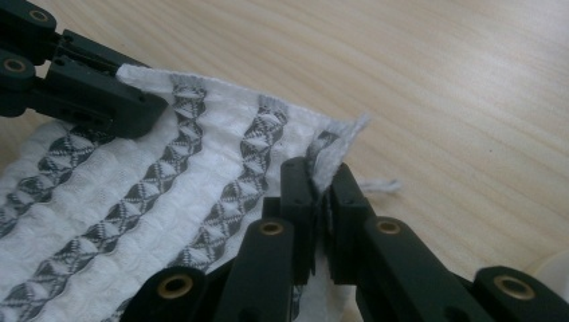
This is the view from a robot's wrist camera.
The point at 475,24 appears at a camera distance of 16.5 cm.
Along the camera's viewing axis, the point at 44,15 is 11.3 cm out.
Given the point at 376,219 and the point at 415,146, the farther one from the lens is the point at 415,146.
Between the point at 415,146 and the point at 44,15, the distance is 16.0 cm.
The point at 157,250 lies at roughly 9.4 cm from the camera.
The point at 90,173 sits deeper in the scene than the point at 277,239, by 4.7 cm.
